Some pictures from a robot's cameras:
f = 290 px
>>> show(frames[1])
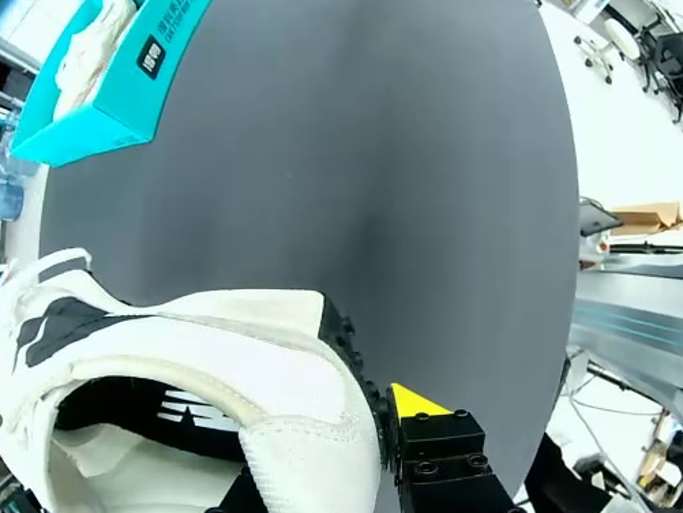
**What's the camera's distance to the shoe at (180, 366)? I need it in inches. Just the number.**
2.5

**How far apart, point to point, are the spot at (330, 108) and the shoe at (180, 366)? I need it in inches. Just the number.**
13.8

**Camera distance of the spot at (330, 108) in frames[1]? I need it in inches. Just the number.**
13.3

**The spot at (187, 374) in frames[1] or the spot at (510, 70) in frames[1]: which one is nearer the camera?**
spot at (187, 374) in frames[1]

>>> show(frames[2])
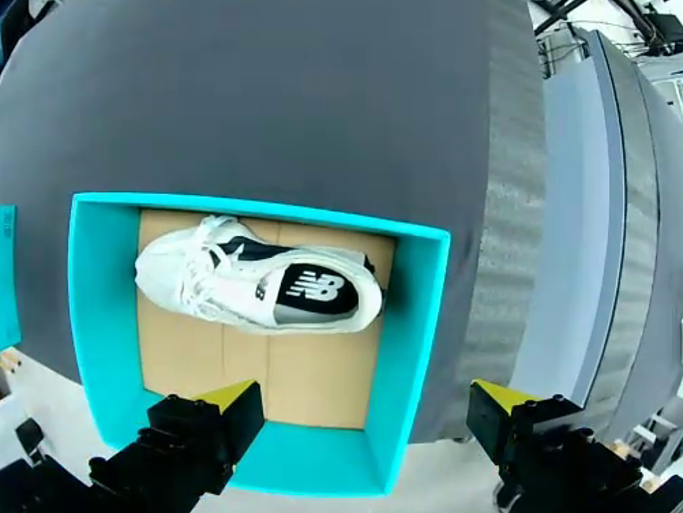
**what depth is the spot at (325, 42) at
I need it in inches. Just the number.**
13.2

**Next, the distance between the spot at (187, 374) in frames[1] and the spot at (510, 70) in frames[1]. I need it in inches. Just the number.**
21.2

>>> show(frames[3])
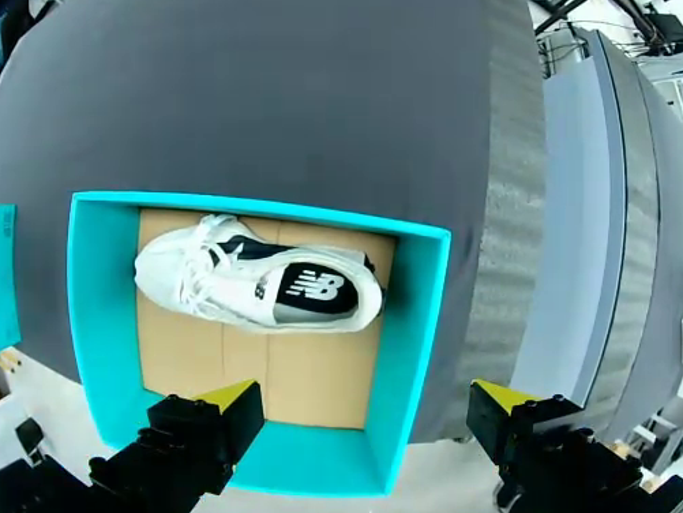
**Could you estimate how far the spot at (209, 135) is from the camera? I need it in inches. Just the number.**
13.1

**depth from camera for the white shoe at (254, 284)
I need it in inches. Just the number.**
9.5

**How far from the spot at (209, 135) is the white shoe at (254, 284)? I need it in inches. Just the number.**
9.1

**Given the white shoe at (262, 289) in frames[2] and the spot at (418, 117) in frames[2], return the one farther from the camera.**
spot at (418, 117) in frames[2]

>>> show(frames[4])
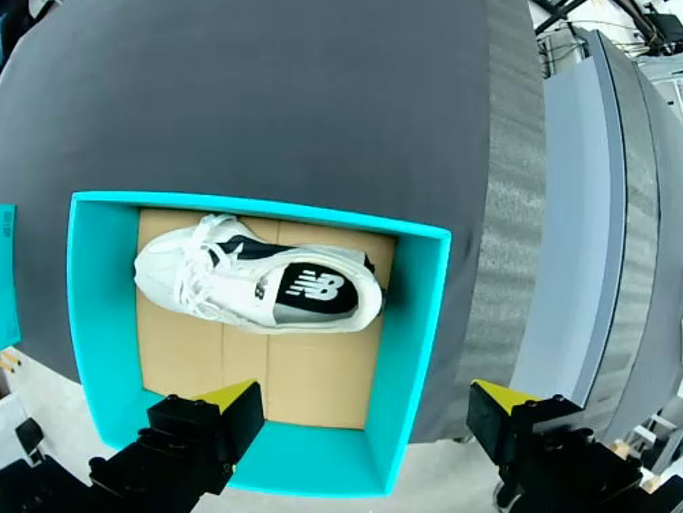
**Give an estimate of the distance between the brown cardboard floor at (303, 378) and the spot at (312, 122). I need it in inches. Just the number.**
13.2

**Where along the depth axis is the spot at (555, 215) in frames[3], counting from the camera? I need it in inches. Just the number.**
25.9

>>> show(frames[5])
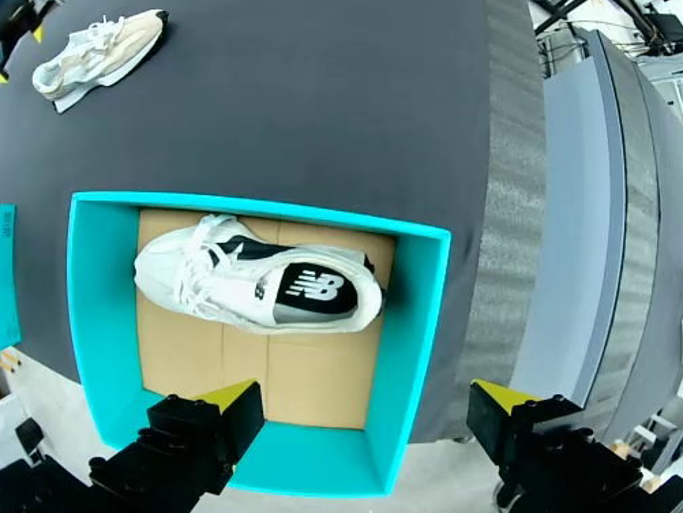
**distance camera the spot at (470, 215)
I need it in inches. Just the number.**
14.5

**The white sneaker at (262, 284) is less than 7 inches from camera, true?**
nope

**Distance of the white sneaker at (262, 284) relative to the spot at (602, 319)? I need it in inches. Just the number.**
28.2

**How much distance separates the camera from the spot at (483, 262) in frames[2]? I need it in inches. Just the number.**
14.9

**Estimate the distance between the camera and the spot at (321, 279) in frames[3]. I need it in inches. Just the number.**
12.2

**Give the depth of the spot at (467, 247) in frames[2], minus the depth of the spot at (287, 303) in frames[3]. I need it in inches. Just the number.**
2.6

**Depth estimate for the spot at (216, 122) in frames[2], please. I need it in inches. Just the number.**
13.1

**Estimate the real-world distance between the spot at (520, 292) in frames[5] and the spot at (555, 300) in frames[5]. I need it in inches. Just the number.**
15.7

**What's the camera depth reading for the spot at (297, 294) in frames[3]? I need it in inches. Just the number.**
12.1

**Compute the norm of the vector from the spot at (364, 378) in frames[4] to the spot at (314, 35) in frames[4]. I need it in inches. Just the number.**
19.6

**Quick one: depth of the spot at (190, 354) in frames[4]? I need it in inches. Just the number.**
13.7

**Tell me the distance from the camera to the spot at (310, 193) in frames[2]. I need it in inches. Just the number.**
13.8

